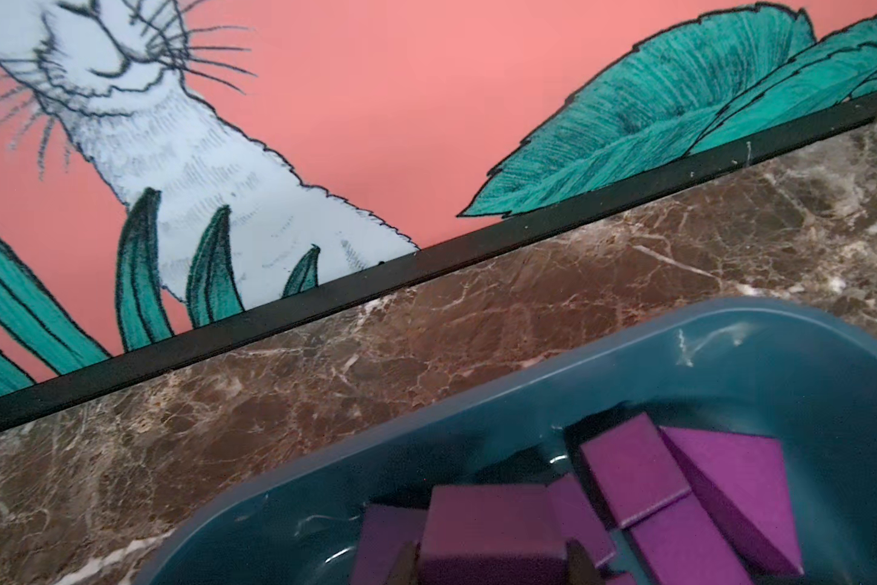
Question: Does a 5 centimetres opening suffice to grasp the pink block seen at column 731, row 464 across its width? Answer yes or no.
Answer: Yes

